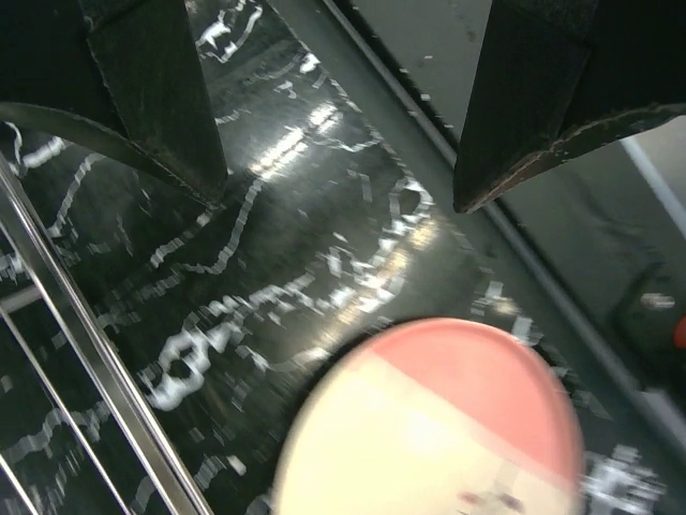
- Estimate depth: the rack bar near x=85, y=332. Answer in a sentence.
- The rack bar near x=85, y=332 has a depth from the camera of 213 mm.
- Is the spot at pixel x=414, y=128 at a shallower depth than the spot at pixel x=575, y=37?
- No
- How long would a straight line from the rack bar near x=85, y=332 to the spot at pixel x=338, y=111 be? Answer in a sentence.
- In the real scene, the rack bar near x=85, y=332 and the spot at pixel x=338, y=111 are separated by 189 mm, point to point.
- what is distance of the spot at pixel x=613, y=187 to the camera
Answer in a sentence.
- As far as I can tell, the spot at pixel x=613, y=187 is 322 mm from the camera.
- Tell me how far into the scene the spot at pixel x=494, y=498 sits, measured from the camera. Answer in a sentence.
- The spot at pixel x=494, y=498 lies at roughly 273 mm from the camera.
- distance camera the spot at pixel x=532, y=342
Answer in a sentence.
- Along the camera's viewing axis, the spot at pixel x=532, y=342 is 298 mm out.
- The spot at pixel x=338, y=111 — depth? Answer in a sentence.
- The spot at pixel x=338, y=111 lies at roughly 261 mm from the camera.
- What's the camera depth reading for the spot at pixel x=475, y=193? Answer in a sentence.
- From where the picture was taken, the spot at pixel x=475, y=193 is about 129 mm away.
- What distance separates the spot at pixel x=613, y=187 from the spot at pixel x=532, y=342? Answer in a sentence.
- The 3D distance between the spot at pixel x=613, y=187 and the spot at pixel x=532, y=342 comes to 139 mm.
